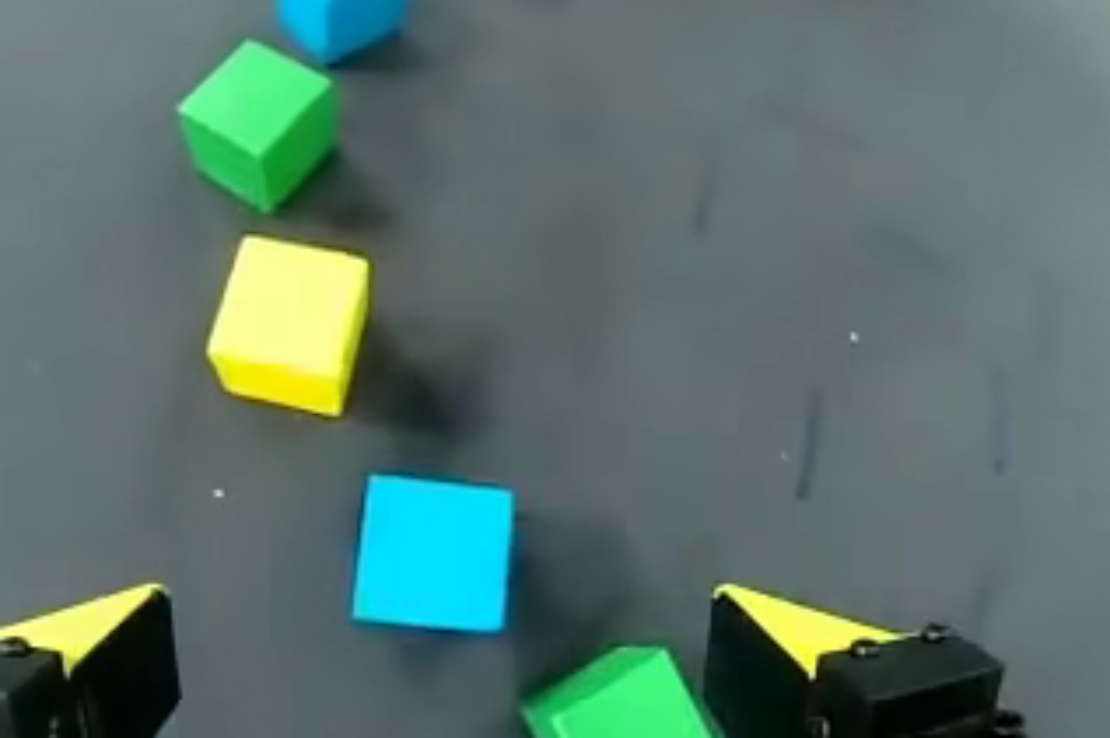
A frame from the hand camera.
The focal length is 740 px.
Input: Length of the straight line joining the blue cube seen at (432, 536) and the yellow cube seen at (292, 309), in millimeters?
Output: around 58 millimeters
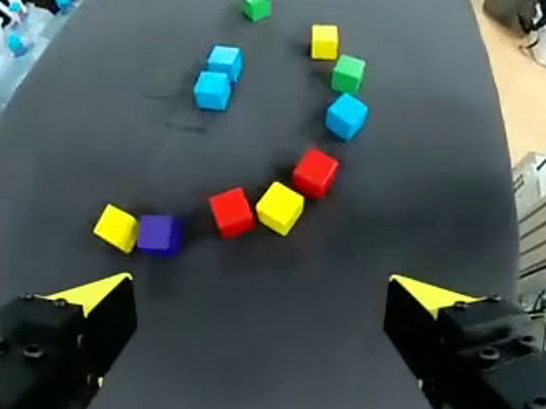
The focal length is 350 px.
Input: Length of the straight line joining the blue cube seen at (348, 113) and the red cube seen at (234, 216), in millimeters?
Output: around 149 millimeters
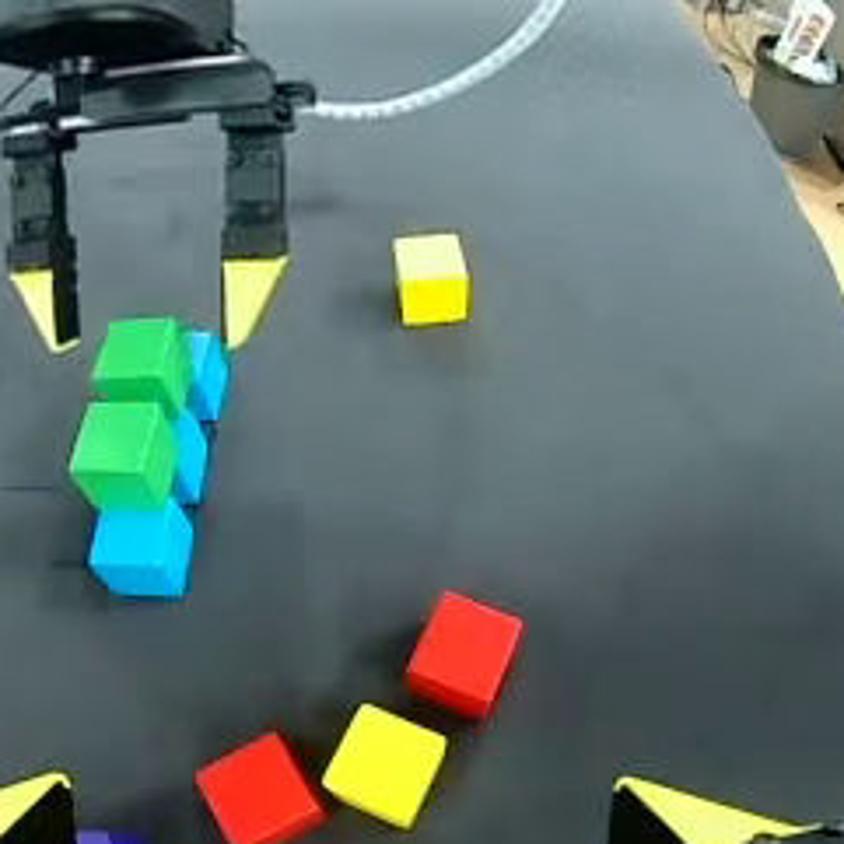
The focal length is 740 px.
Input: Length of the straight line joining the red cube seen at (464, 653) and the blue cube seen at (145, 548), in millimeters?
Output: around 121 millimeters
